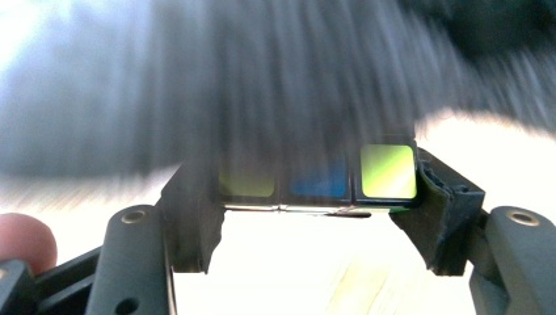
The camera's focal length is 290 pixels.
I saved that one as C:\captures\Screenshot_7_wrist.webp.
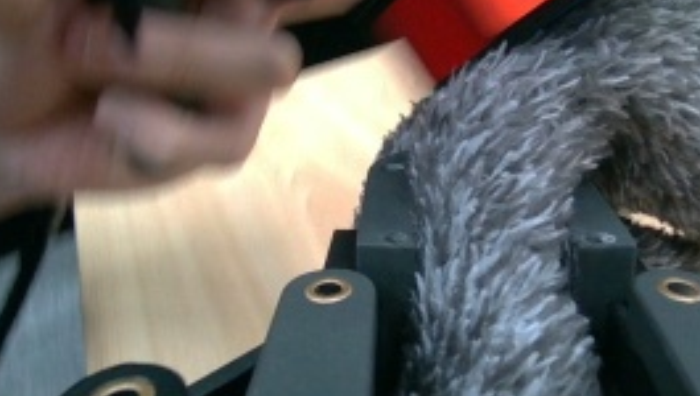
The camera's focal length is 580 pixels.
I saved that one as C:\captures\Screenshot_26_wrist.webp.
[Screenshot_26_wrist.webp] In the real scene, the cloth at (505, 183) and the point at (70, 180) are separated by 16.6 cm, point to point.
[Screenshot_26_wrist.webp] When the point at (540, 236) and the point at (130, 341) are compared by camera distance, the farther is the point at (130, 341).
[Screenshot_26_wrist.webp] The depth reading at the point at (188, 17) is 17.5 cm.
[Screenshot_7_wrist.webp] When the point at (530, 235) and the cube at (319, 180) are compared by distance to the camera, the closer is the point at (530, 235).
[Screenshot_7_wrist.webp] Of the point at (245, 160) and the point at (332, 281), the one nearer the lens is the point at (245, 160).
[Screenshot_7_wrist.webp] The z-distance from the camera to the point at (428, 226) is 7.9 cm.
